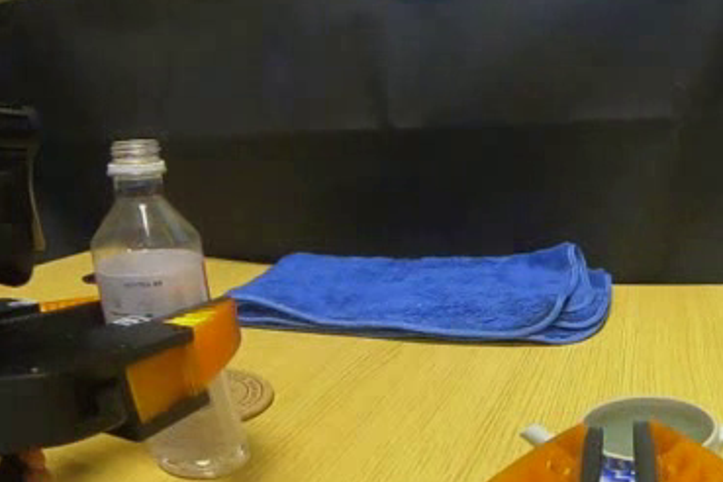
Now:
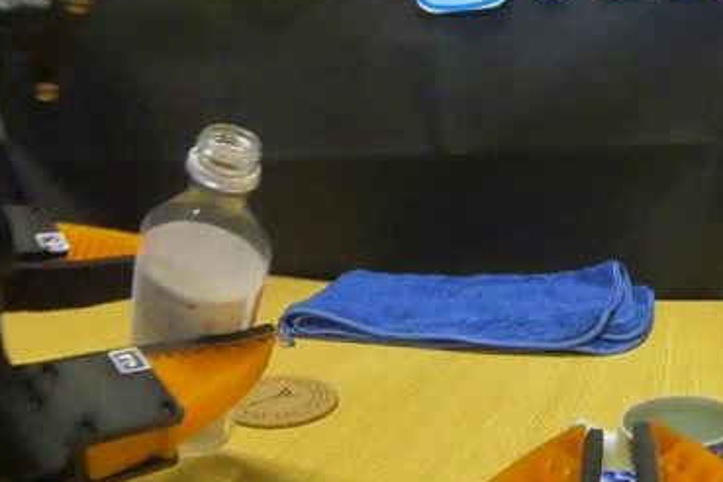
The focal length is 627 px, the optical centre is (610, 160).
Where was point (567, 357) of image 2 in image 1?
[519, 346]
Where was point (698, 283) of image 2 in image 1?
[656, 266]
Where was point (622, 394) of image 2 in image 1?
[579, 386]
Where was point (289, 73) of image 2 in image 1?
[230, 43]
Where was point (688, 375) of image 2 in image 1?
[650, 365]
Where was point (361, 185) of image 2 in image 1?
[303, 162]
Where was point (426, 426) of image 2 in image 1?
[368, 423]
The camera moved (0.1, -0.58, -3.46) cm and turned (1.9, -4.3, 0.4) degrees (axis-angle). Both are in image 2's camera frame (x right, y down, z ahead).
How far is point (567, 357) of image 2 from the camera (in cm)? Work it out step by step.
Match in image 1: (519, 346)
Lens distortion: too large to triangulate
Depth by eye ≈ 51.7 cm
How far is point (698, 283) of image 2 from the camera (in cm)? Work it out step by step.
Match in image 1: (656, 266)
Lens distortion: too large to triangulate
Depth by eye ≈ 67.7 cm
